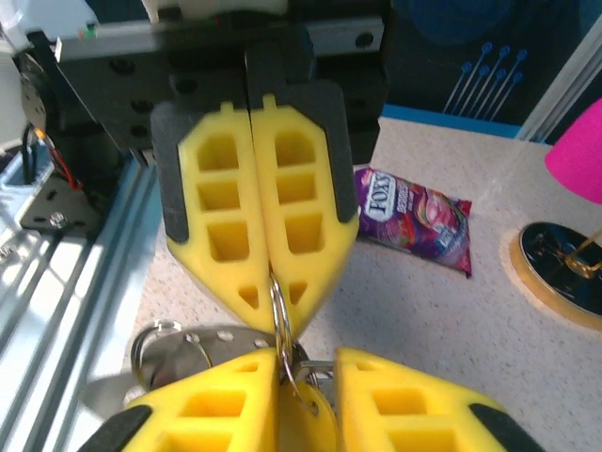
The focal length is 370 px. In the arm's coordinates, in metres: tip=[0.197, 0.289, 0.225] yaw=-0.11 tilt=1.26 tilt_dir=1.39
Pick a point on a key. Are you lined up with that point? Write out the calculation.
Key: pixel (310, 419)
Spot straight below the gripper: (305, 372)
Gap right in the picture ≈ 0.004 m
Gap up in the picture ≈ -0.008 m
Picture right, in the arm's axes = (cos(yaw), sin(yaw)) = (cos(-0.11), sin(-0.11)) = (0.994, -0.110)
Picture up, in the arm's axes = (-sin(yaw), cos(yaw)) = (0.110, 0.994)
Move = gap right · picture right + gap up · picture up = 0.004 · (0.994, -0.110) + (-0.008) · (0.110, 0.994) = (0.003, -0.008) m
New position = tip + move = (0.197, 0.289) + (0.003, -0.008) = (0.200, 0.281) m
Length of the move = √(0.003² + (-0.008)²) = 0.009 m
Lined up (within 0.02 m)? 0.009 < 0.02, so yes
